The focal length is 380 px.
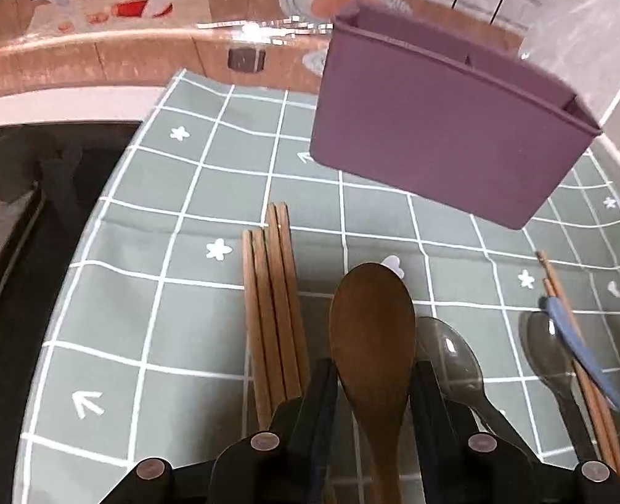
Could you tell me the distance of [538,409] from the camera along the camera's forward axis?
166 mm

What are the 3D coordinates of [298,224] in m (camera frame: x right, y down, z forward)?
(-0.007, -0.016, 0.229)

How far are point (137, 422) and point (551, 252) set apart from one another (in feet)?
0.964

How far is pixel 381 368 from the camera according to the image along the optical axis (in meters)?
0.123

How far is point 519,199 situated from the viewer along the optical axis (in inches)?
9.45

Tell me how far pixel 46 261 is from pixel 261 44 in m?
0.239

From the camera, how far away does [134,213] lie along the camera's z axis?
0.208 metres

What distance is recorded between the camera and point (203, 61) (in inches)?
11.94

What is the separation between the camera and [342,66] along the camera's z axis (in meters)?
0.209

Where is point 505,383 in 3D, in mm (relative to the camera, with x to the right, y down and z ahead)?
(103, 71, 176)

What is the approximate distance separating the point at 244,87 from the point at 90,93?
15.5 cm

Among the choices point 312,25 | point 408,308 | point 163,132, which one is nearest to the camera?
point 408,308

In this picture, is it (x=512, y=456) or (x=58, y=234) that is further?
(x=58, y=234)

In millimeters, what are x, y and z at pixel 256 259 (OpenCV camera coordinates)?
(-29, 4, 203)

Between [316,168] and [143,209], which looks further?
[316,168]

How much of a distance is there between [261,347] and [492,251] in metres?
0.169

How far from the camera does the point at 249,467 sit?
69 mm

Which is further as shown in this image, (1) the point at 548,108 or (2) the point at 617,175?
(2) the point at 617,175

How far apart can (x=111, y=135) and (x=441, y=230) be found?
25.5 cm

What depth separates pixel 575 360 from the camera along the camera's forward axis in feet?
0.615

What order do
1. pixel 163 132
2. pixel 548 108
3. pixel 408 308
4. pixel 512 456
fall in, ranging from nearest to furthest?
pixel 512 456, pixel 408 308, pixel 548 108, pixel 163 132

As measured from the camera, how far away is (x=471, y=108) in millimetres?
202

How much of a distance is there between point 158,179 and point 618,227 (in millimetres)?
384
